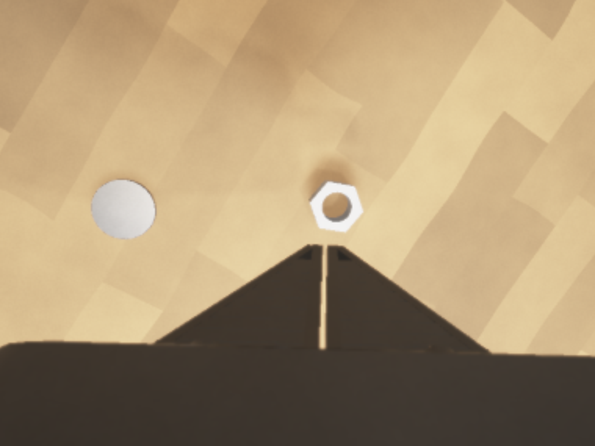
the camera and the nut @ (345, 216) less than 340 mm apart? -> yes
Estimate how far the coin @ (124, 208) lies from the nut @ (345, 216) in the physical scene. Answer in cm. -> 9.0
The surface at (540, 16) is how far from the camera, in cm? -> 14.7
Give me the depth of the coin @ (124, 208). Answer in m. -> 0.156
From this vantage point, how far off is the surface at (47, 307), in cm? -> 16.5
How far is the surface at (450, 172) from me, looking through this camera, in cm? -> 16.0
